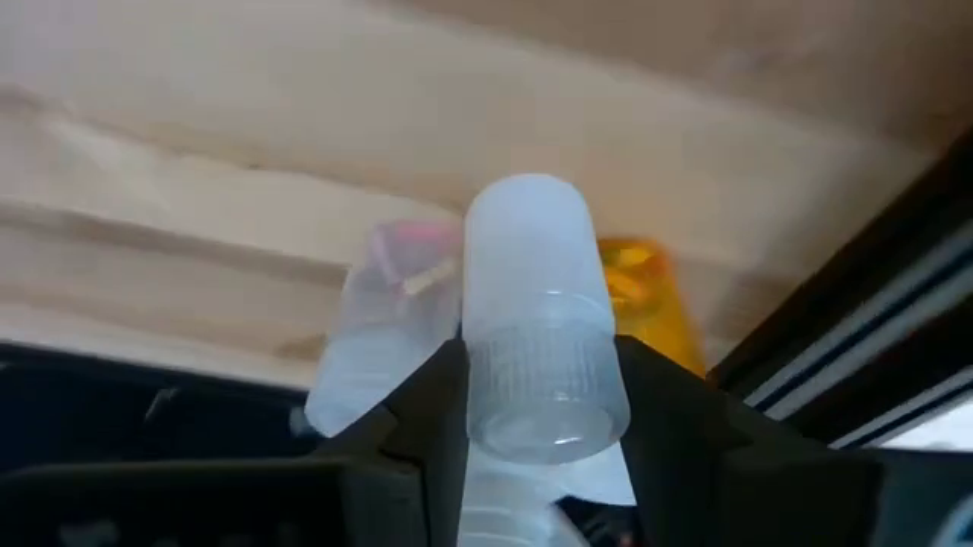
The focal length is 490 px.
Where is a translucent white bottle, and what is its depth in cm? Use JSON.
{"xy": [549, 403], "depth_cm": 9.3}
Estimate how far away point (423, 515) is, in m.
0.062
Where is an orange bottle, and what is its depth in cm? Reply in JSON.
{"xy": [649, 313], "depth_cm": 14.6}
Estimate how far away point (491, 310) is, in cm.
10.7
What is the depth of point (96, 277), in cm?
17.9
